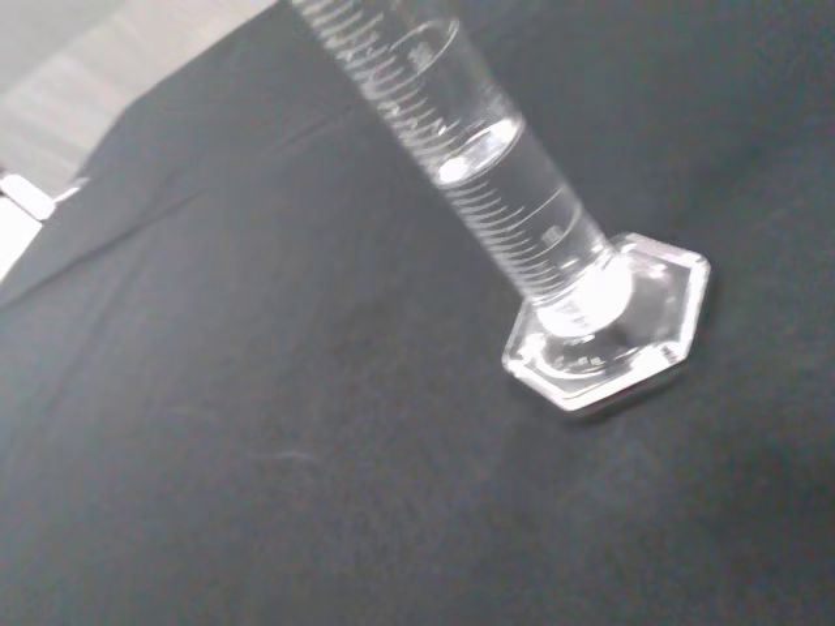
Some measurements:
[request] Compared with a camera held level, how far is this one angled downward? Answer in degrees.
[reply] 33
